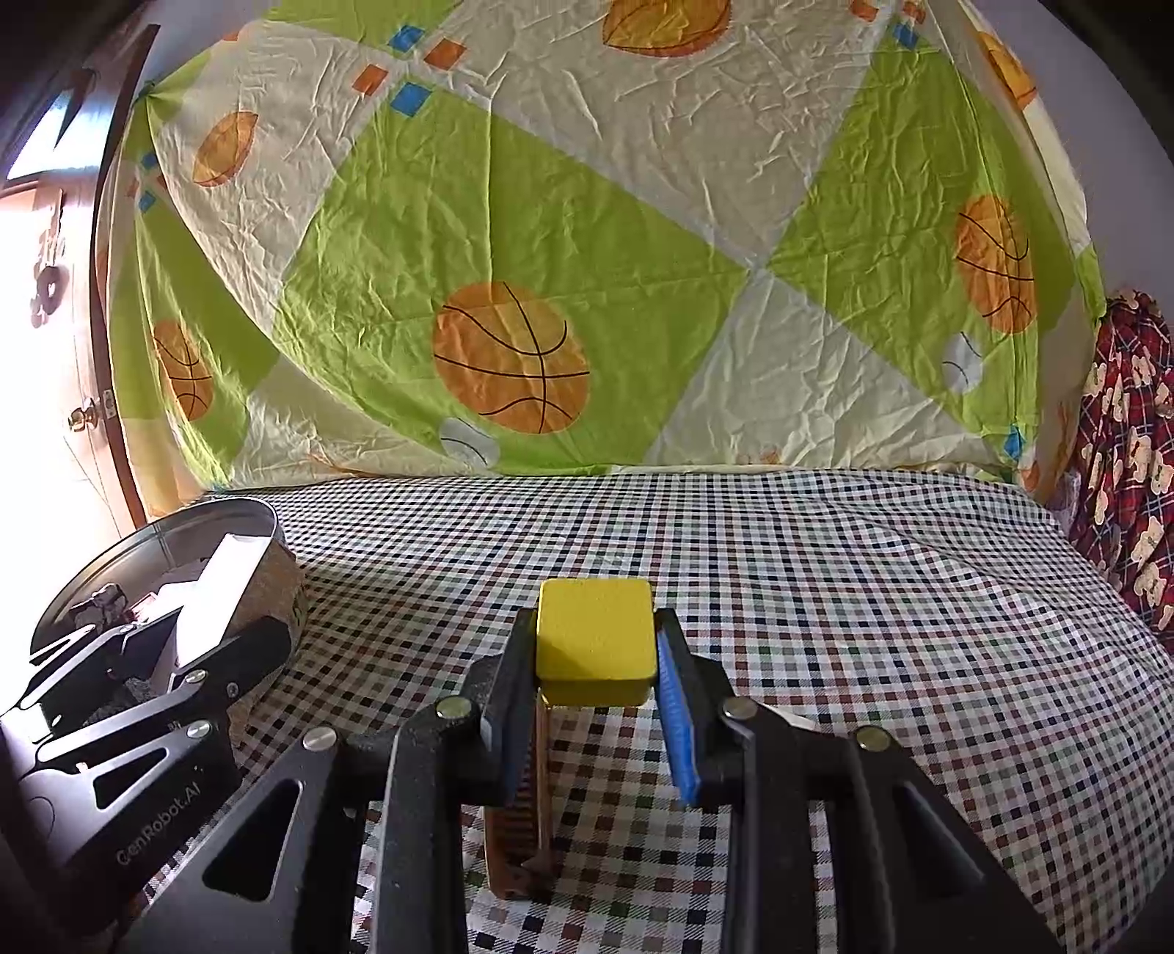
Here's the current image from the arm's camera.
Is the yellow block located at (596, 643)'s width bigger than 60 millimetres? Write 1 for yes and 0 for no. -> 0
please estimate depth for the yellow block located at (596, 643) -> about 0.103 metres
